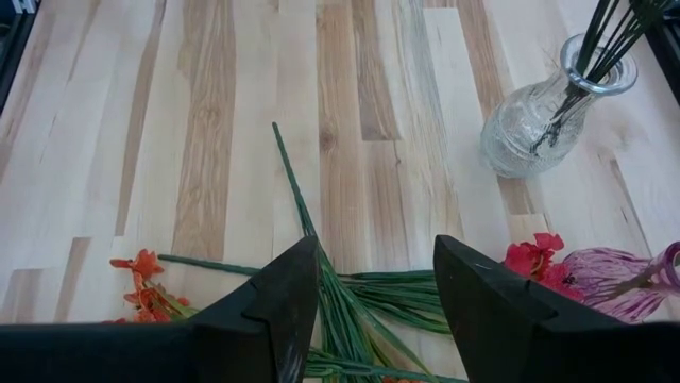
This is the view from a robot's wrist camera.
In terms of distance from the camera, does the spot at x=118, y=42 exceed the spot at x=250, y=161? Yes or no?
Yes.
I'd like the distance from the camera to the spot at x=428, y=312. In inches, please.
11.3
Depth of the spot at x=492, y=53 minus depth of the spot at x=298, y=357 in inches?
13.2
what is distance of the spot at x=420, y=68 to the camera
In inches, please.
15.7
For this image, is the spot at x=208, y=67 less than 20 inches away from the camera? Yes or no?
Yes.
Estimate the distance that separates the spot at x=250, y=161 and the spot at x=208, y=67. In inches, please.
5.4
